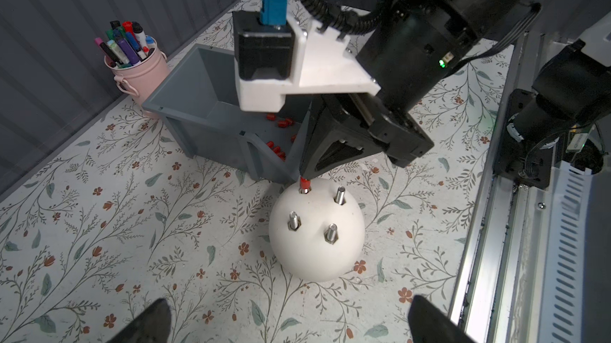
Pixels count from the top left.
Is the separation between the white dome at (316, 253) and the tool tip below 10 inches? (yes/no)
yes
What's the approach distance from the fingertips to the protruding screws? I need it in inches. Roughly is fine. Say it as you would aloud.
five inches
Is the protruding screws within 2 inches of the gripper's line of approach? (yes/no)
no
